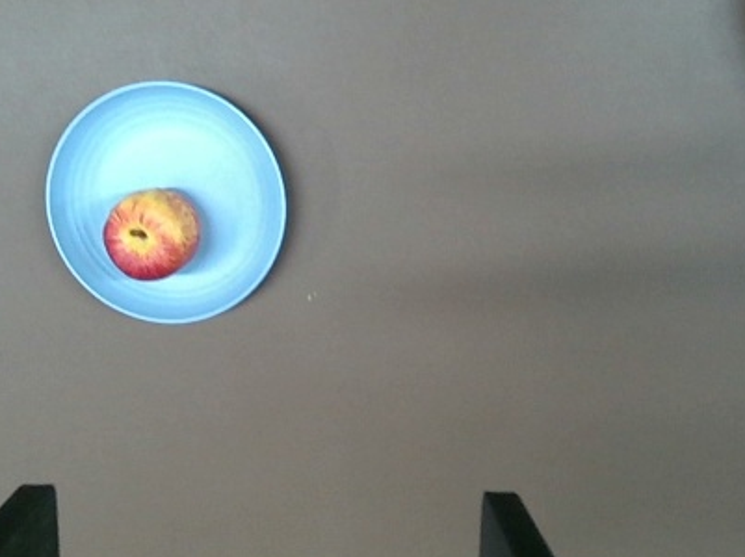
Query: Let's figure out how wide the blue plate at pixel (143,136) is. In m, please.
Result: Somewhere near 0.200 meters.
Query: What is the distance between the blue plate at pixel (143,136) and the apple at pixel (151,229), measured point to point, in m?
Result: I get 0.093 meters.
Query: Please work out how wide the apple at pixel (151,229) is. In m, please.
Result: Maybe 0.073 meters.
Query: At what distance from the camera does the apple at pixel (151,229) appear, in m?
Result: It's 0.557 meters away.
